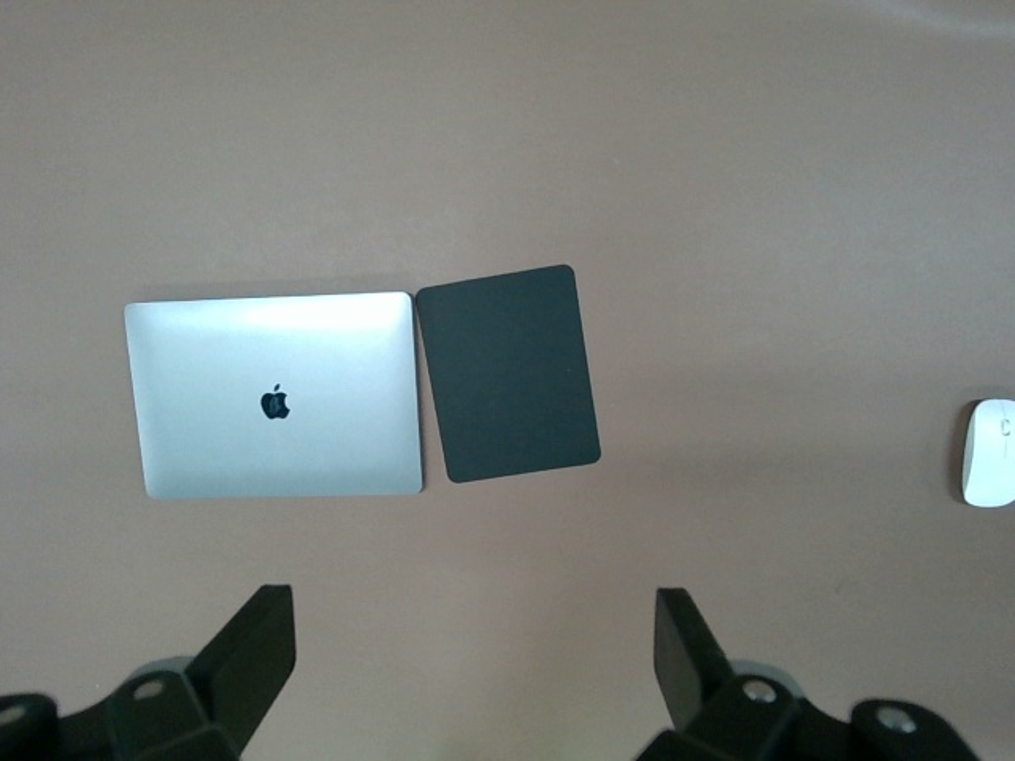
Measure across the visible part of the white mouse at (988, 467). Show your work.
Physical size ≈ 11.1 cm
Endpoints: (988, 400), (988, 506)
Apparent size = 506 - 400 = 106 px
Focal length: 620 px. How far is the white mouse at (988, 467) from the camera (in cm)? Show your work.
Depth = focal length · physical size / apparent size = 620 · 11.1 / 106 = 64.9 cm
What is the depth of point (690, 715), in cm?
11.6
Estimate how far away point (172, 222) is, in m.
0.632
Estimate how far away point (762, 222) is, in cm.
61.2
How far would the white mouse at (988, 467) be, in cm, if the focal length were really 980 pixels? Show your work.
Depth = focal length · physical size / apparent size = 980 · 11.1 / 106 = 102.6 cm
